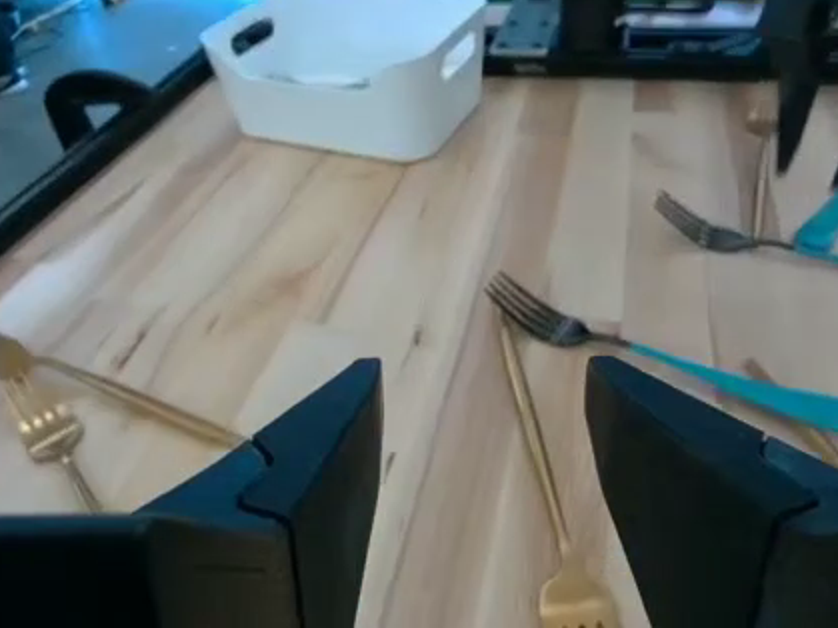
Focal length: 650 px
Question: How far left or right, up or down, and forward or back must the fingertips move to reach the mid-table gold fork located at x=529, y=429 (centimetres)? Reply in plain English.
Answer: You'd move 3.7 cm right, 11.0 cm down and 15.5 cm forward.

